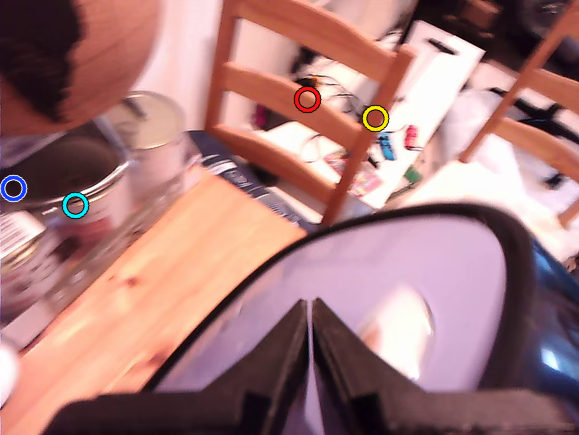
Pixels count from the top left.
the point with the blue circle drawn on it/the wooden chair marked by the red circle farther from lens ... The wooden chair marked by the red circle.
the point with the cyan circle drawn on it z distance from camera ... 40.2 cm.
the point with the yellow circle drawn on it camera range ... 68.9 cm.
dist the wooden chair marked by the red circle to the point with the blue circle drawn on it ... 49.3 cm.
